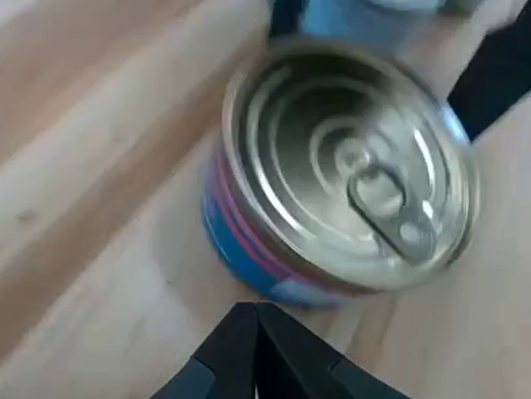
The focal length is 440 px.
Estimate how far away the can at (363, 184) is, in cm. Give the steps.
Actual size: about 7.7 cm
Edge pixels: (217, 148), (475, 212)
Apparent size = sqrt((475 - 217)^2 + (212 - 148)^2) = 266 px
Depth = focal length * actual size / apparent size = 440 * 7.7 / 266 = 12.7 cm
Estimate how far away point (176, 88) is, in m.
0.176
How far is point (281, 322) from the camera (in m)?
0.092
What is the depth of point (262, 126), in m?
0.120
